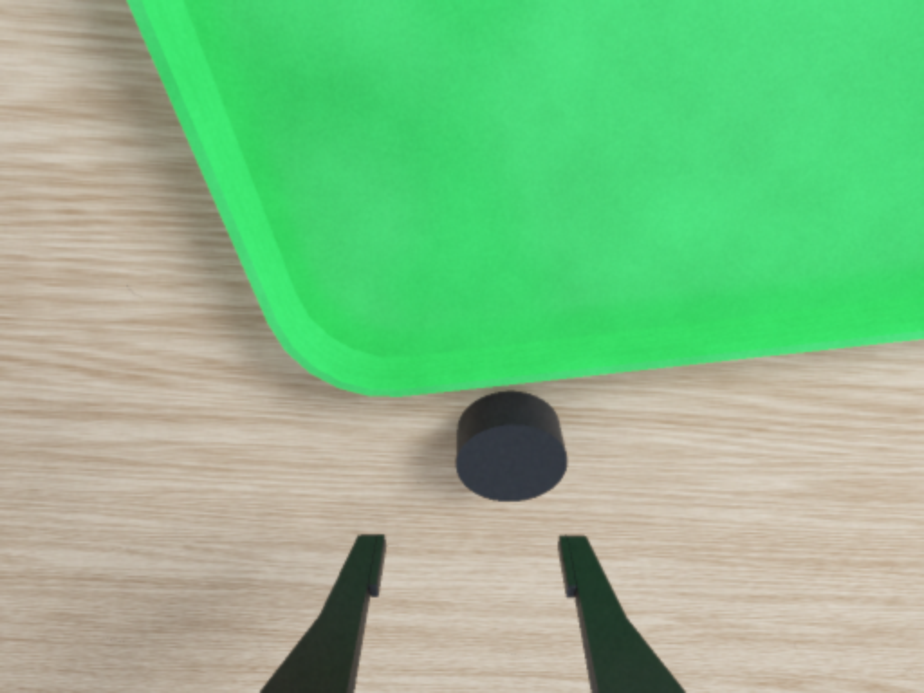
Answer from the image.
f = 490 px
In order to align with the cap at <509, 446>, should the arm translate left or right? I'm going with right.
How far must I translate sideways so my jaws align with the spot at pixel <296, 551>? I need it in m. Probably 0.084 meters to the left.
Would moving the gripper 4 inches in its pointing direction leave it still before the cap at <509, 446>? no
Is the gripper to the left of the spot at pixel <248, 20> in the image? no
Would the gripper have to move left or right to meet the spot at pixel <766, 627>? Easy: right.
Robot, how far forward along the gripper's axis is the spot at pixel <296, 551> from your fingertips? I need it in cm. About 6.1 centimeters, forward only.
